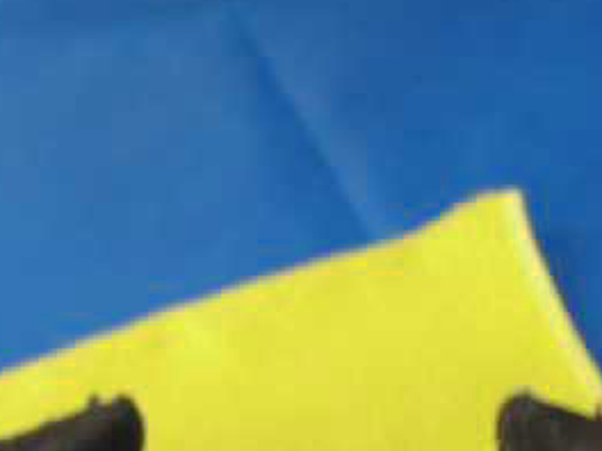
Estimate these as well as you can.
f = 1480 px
Prompt: Distance from camera: which is greater, the spot at pixel (245, 349) or the spot at pixel (242, 146)?
Response: The spot at pixel (242, 146)

Prompt: depth of the spot at pixel (573, 249)
Answer in centimetres.
Response: 44.1 cm

Prompt: How far does the spot at pixel (432, 253) lie from the point of view of this shot in centimetres?
Response: 43.3 cm

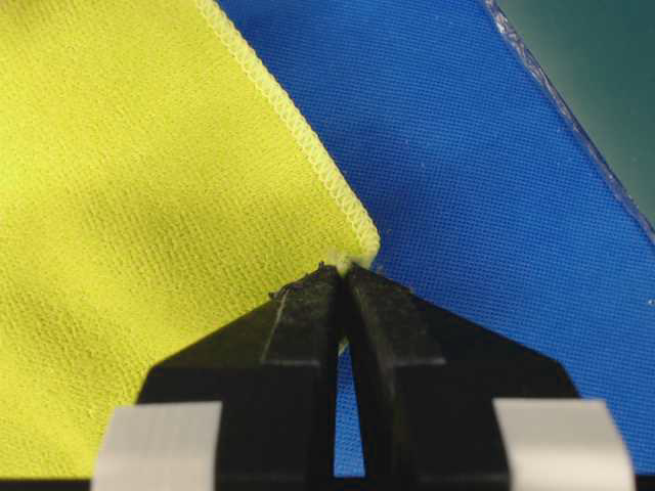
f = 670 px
Prompt: Distance from camera: which is greater, the spot at pixel (587, 31) or the spot at pixel (34, 175)?
Response: The spot at pixel (587, 31)

Prompt: depth of the spot at pixel (385, 284)
Answer in centimetres.
Response: 13.2 cm

Prompt: How far does the spot at pixel (416, 196) lie from the point of view of this shot in centimetres?
Response: 23.1 cm

